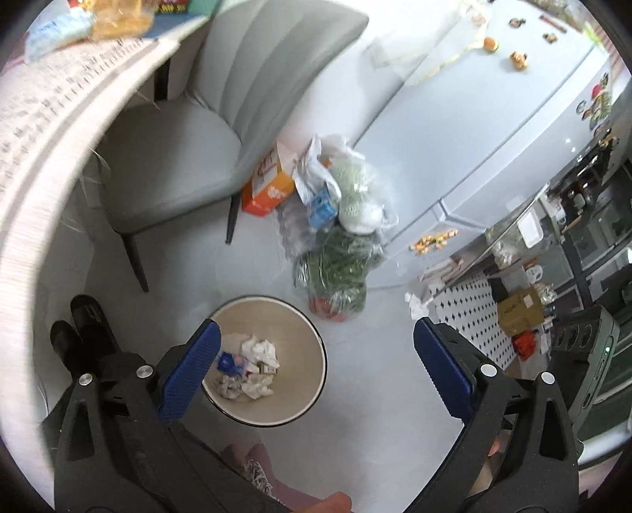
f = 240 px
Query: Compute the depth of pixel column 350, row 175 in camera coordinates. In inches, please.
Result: Maybe 30.4 in.
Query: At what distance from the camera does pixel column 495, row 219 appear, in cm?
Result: Estimated at 80.9 cm.
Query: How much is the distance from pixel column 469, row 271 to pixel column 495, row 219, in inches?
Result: Just about 24.0 in.
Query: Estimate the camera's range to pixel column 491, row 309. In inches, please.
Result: Estimated at 71.4 in.
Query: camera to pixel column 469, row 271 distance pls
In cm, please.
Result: 131.4 cm from the camera.
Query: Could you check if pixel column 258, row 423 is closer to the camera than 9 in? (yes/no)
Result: No
